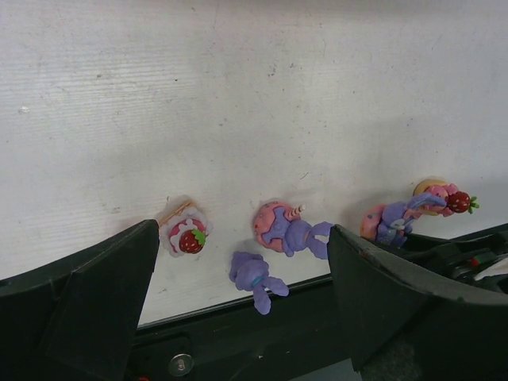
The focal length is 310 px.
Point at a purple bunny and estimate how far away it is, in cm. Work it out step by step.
Location: (249, 274)
Edge pixels: (243, 290), (268, 266)
Apparent span = sqrt((268 - 243)**2 + (290 - 266)**2) = 35 px
Physical span ~ 3.7 cm
Distance = focal length * physical span / apparent span = 310 * 3.7 / 35 = 32.8 cm
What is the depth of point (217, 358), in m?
0.40
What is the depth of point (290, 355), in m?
0.43
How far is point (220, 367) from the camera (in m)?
0.40
